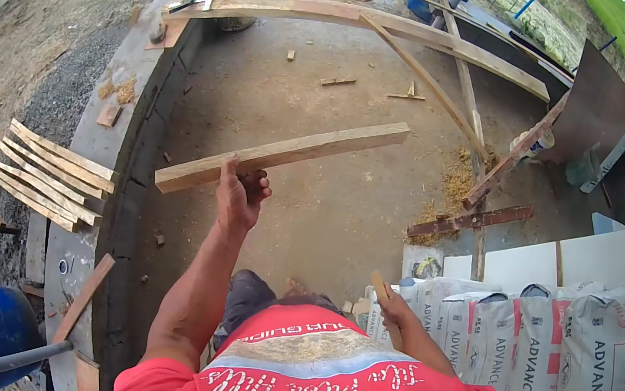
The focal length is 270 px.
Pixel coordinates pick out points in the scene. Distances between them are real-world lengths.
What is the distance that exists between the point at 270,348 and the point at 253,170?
28.9 cm

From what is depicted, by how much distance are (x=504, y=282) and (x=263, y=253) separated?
3.730 feet

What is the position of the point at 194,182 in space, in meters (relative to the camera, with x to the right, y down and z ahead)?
(-0.196, -0.023, 0.416)

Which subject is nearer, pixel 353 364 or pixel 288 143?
pixel 353 364

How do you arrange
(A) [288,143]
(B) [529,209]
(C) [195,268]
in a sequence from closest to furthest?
(C) [195,268]
(A) [288,143]
(B) [529,209]

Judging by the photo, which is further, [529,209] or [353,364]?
[529,209]

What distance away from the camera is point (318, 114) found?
5.136 ft

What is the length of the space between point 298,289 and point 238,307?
67.7 centimetres

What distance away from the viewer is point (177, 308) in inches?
12.10

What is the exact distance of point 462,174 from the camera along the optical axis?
1.547m

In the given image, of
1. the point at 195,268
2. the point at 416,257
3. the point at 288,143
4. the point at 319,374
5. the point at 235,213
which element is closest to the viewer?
the point at 319,374

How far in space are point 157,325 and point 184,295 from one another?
6.3cm

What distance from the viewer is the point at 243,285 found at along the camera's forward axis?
71.6 centimetres

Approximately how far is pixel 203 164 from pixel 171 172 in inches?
2.23

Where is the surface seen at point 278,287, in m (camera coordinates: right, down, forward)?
(-0.174, 0.463, 1.284)

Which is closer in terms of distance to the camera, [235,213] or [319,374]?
[319,374]

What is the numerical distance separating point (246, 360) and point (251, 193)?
276 millimetres

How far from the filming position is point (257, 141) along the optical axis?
1.499m

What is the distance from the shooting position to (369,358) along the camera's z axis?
0.253 metres

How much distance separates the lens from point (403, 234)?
140.3cm

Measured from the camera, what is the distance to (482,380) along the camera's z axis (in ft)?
1.349

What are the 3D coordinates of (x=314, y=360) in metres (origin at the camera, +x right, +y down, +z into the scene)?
(0.002, 0.190, 0.268)

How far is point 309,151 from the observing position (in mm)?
460
